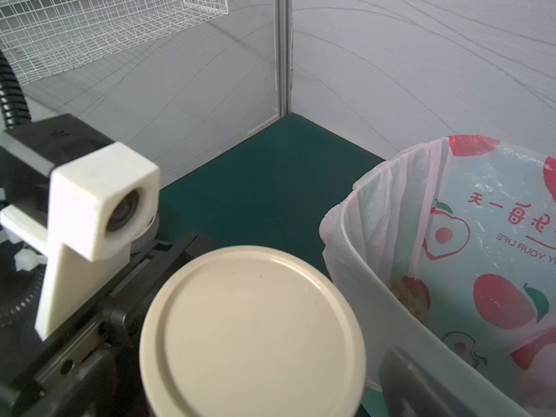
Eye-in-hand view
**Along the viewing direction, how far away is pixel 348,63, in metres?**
0.661 metres.

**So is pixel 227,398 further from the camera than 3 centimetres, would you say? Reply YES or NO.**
YES.

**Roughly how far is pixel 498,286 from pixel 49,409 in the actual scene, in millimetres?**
385 millimetres.

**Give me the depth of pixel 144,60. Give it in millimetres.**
548 millimetres.

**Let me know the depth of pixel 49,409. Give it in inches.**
2.4 inches.

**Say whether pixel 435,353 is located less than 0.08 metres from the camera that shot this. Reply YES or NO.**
NO.

